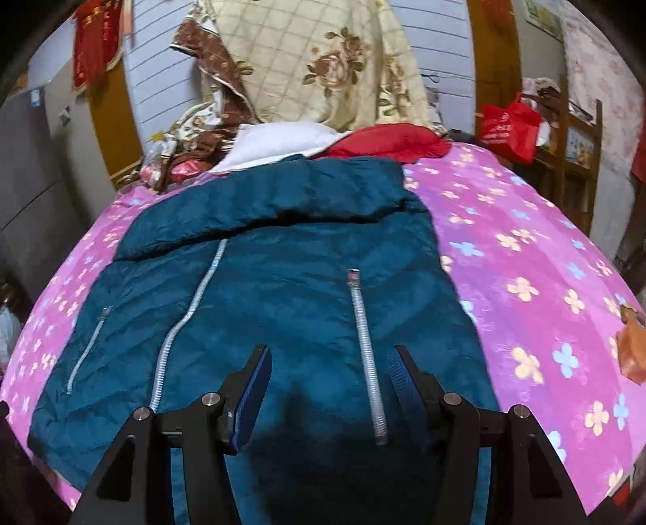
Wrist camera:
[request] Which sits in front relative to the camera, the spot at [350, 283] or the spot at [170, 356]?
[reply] spot at [170, 356]
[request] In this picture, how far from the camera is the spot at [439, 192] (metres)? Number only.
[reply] 0.433
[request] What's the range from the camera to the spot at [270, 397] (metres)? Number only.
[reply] 0.157
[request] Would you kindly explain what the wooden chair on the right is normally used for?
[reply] It is normally used for sitting on.
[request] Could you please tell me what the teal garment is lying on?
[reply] A bed with a floral sheet
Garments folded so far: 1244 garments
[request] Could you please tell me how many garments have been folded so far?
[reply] 1244 garments
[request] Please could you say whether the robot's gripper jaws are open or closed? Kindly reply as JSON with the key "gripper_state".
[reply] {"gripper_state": "open"}
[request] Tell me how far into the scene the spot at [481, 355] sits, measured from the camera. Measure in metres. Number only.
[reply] 0.156
